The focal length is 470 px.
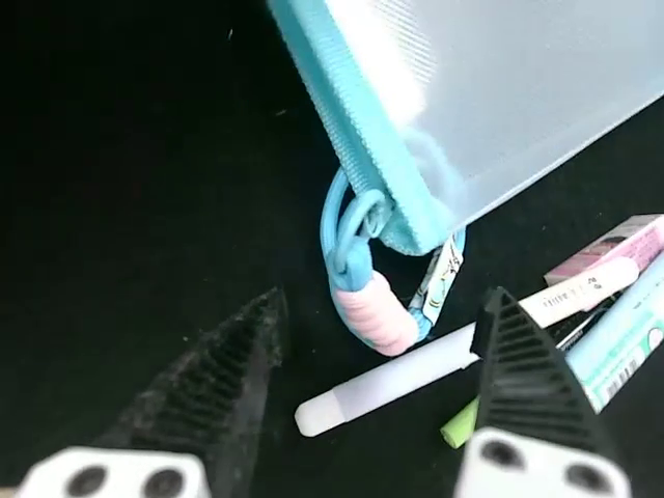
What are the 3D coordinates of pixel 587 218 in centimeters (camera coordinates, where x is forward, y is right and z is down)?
(21.0, 11.7, -1.2)

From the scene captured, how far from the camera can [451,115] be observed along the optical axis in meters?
0.180

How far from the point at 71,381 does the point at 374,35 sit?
0.148 meters

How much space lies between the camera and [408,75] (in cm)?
17.2

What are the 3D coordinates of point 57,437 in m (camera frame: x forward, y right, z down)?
(0.136, -0.077, 0.055)

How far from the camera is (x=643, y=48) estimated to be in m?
0.217

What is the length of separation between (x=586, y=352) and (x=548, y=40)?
0.127m

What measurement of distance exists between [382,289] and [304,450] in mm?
65

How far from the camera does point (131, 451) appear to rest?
7.8cm

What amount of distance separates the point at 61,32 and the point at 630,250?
0.733 feet

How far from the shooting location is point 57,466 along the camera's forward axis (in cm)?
7.3

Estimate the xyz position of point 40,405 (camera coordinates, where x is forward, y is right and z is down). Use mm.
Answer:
(134, -81, 45)

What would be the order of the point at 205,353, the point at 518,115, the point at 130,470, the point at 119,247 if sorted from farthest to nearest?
the point at 518,115, the point at 119,247, the point at 205,353, the point at 130,470

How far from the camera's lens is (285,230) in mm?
159

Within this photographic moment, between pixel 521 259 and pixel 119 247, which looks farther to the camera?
pixel 521 259

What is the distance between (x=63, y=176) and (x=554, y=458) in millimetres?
136

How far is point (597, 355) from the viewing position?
18.4cm

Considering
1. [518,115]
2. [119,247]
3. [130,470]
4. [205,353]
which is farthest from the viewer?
[518,115]

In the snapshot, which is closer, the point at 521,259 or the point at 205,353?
the point at 205,353

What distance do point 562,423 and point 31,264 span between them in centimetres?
13.5

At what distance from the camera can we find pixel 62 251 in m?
0.135

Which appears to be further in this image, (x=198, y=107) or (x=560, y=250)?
(x=560, y=250)

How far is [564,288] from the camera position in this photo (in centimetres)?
18.5
